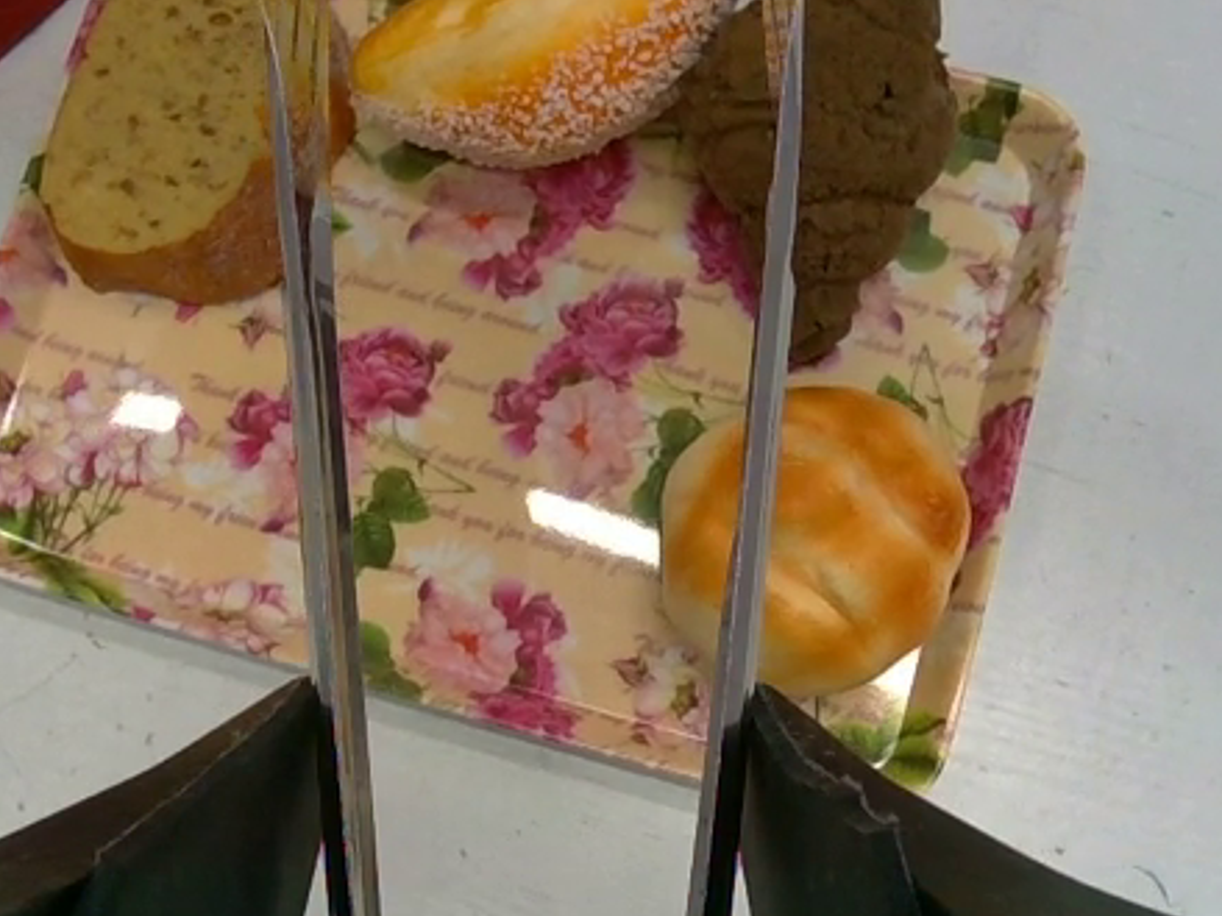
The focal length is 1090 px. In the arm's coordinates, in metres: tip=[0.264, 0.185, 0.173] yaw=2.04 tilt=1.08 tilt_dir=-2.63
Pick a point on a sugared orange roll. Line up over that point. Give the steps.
Sugared orange roll: at (552, 29)
Going straight down, the gripper lands at: (591, 752)
Offset right in the picture ≈ -0.008 m
Offset up in the picture ≈ 0.173 m
Picture right, in the arm's axes = (cos(yaw), sin(yaw)) = (cos(2.04), sin(2.04)) = (-0.452, 0.892)
Picture up, in the arm's axes = (-sin(yaw), cos(yaw)) = (-0.892, -0.452)
Move = offset right * picture right + offset up * picture up = -0.008 * (-0.452, 0.892) + 0.173 * (-0.892, -0.452) = (-0.151, -0.085) m
Target = tip + move = (0.264, 0.185) + (-0.151, -0.085) = (0.113, 0.100) m
Length of the move = sqrt((-0.151)^2 + (-0.085)^2) = 0.173 m
Lined up before the move (within 0.02 m)? 0.173 >= 0.02, so no
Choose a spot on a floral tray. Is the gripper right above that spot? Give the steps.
Floral tray: at (494, 505)
Going straight down, the gripper lands at: (591, 752)
Offset right in the picture ≈ -0.029 m
Offset up in the picture ≈ 0.069 m
Picture right, in the arm's axes = (cos(yaw), sin(yaw)) = (cos(2.04), sin(2.04)) = (-0.452, 0.892)
Picture up, in the arm's axes = (-sin(yaw), cos(yaw)) = (-0.892, -0.452)
Move = offset right * picture right + offset up * picture up = -0.029 * (-0.452, 0.892) + 0.069 * (-0.892, -0.452) = (-0.048, -0.057) m
Target = tip + move = (0.264, 0.185) + (-0.048, -0.057) = (0.216, 0.128) m
Length of the move = sqrt((-0.048)^2 + (-0.057)^2) = 0.075 m
Lined up (within 0.02 m)? 0.075 >= 0.02, so no
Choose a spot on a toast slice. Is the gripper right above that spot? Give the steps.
Toast slice: at (160, 143)
Going straight down, the gripper lands at: (591, 752)
Offset right in the picture ≈ -0.123 m
Offset up in the picture ≈ 0.169 m
Picture right, in the arm's axes = (cos(yaw), sin(yaw)) = (cos(2.04), sin(2.04)) = (-0.452, 0.892)
Picture up, in the arm's axes = (-sin(yaw), cos(yaw)) = (-0.892, -0.452)
Move = offset right * picture right + offset up * picture up = -0.123 * (-0.452, 0.892) + 0.169 * (-0.892, -0.452) = (-0.095, -0.186) m
Target = tip + move = (0.264, 0.185) + (-0.095, -0.186) = (0.169, -0.001) m
Length of the move = sqrt((-0.095)^2 + (-0.186)^2) = 0.209 m
Lined up (within 0.02 m)? 0.209 >= 0.02, so no
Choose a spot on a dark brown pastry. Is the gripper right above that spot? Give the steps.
Dark brown pastry: at (855, 98)
Going straight down, the gripper lands at: (591, 752)
Offset right in the picture ≈ 0.068 m
Offset up in the picture ≈ 0.160 m
Picture right, in the arm's axes = (cos(yaw), sin(yaw)) = (cos(2.04), sin(2.04)) = (-0.452, 0.892)
Picture up, in the arm's axes = (-sin(yaw), cos(yaw)) = (-0.892, -0.452)
Move = offset right * picture right + offset up * picture up = 0.068 * (-0.452, 0.892) + 0.160 * (-0.892, -0.452) = (-0.173, -0.012) m
Target = tip + move = (0.264, 0.185) + (-0.173, -0.012) = (0.091, 0.173) m
Length of the move = sqrt((-0.173)^2 + (-0.012)^2) = 0.173 m
Lined up (within 0.02 m)? 0.173 >= 0.02, so no
